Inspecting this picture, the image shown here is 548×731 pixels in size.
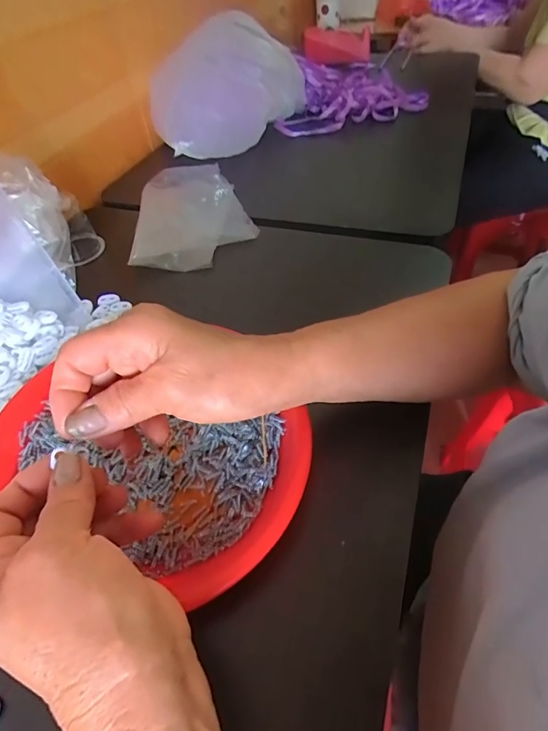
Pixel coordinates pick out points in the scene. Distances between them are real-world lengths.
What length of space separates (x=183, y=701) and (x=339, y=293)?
492 mm

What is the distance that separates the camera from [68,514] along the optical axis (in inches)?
7.70

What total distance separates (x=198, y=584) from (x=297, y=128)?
28.53 inches

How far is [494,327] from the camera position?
12.11 inches

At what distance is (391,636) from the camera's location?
348mm

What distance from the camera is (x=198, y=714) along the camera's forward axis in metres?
0.165

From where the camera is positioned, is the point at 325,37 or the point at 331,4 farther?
the point at 331,4

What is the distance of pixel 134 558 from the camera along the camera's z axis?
266 mm

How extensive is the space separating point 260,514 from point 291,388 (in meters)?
0.093

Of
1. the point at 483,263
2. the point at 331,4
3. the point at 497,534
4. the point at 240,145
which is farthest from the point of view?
the point at 483,263

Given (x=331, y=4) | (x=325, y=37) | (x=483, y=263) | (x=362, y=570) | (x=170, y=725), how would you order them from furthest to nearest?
1. (x=483, y=263)
2. (x=331, y=4)
3. (x=325, y=37)
4. (x=362, y=570)
5. (x=170, y=725)

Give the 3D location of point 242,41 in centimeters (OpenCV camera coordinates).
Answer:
(-4.7, -47.8, 62.9)

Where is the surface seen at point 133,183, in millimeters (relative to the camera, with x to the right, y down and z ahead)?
(-210, -273, 641)

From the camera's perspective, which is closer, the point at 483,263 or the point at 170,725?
the point at 170,725

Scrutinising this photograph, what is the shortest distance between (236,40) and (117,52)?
16.8cm

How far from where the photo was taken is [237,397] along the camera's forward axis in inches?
8.85

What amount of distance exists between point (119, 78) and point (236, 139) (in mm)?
186

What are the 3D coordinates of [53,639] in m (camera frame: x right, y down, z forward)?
(-0.079, 0.099, 0.156)

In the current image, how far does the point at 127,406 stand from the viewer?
0.224 m

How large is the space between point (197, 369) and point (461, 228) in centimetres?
111.8

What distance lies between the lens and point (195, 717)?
162mm

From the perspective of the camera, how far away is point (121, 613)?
163 mm

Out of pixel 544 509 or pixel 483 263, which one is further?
pixel 483 263
